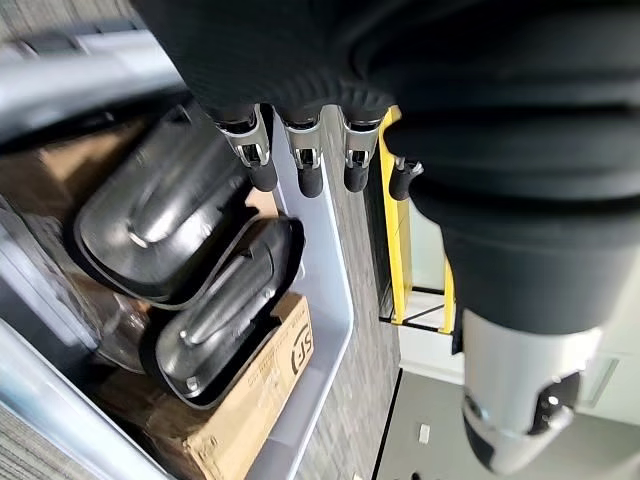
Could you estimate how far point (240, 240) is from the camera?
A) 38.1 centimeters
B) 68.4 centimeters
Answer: A) 38.1 centimeters
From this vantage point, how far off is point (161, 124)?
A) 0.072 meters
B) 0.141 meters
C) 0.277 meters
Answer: C) 0.277 meters
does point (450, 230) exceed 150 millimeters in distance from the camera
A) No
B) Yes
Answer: A) No
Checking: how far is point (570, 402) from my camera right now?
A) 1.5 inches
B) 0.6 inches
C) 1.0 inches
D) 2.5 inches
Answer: D) 2.5 inches
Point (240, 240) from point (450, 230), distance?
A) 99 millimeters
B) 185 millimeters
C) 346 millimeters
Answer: C) 346 millimeters
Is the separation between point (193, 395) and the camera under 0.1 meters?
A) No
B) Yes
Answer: A) No
